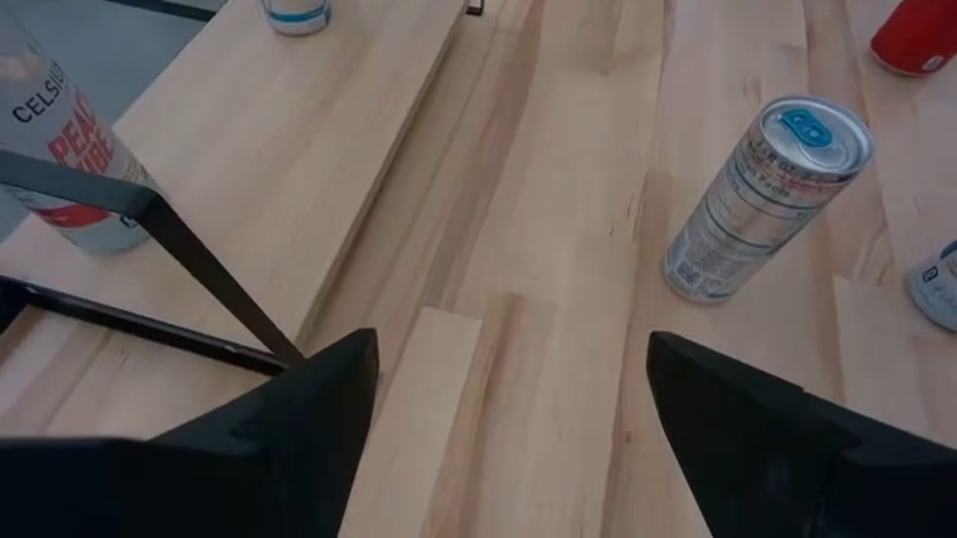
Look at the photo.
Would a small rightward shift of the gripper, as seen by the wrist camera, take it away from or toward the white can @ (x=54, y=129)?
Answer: Away from
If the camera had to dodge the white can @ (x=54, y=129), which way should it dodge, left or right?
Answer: Right
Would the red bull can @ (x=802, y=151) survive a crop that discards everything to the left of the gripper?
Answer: Yes
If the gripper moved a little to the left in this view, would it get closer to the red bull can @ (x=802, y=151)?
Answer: No
